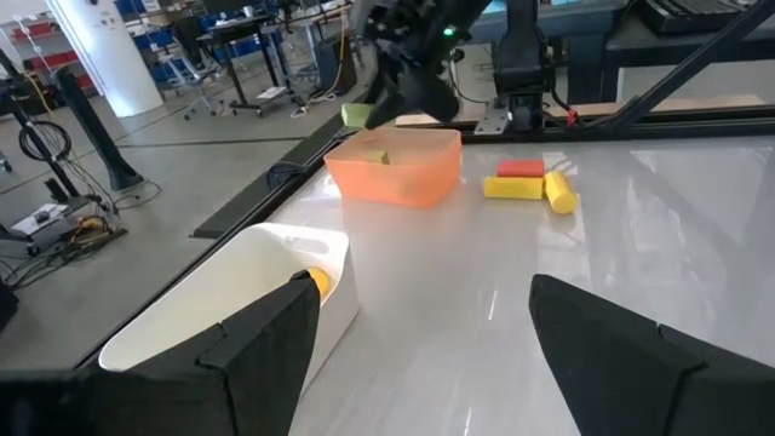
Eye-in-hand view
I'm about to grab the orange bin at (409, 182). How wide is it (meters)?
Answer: 0.208 m
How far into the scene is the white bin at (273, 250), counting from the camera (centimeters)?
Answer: 44.6 cm
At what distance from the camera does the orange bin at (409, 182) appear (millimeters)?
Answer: 558 mm
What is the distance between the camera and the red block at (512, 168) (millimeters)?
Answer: 559 mm
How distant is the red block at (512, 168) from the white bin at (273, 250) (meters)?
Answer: 0.345 m
